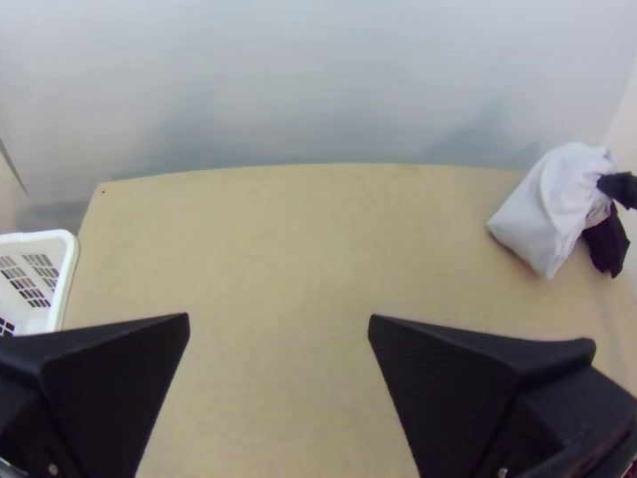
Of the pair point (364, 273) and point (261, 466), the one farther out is point (364, 273).
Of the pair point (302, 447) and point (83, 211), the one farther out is point (83, 211).
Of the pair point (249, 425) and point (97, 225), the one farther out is point (97, 225).
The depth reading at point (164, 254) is 39.2 cm.
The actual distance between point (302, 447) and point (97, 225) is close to 45.1 cm.
